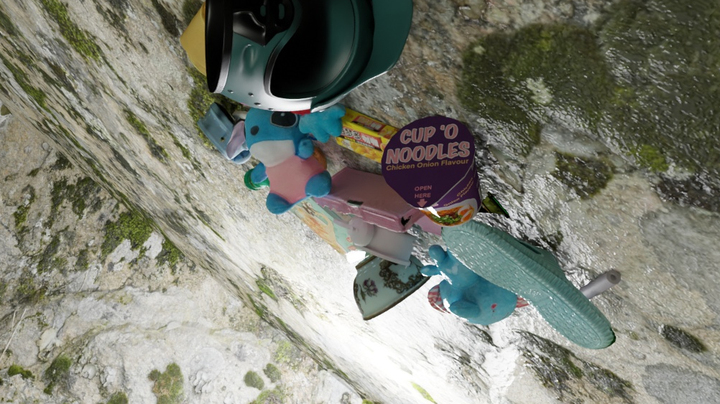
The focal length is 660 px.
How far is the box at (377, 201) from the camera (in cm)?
107.5
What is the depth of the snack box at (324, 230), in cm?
130.9
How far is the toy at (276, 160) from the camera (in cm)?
109.9
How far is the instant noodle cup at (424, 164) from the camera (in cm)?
87.2
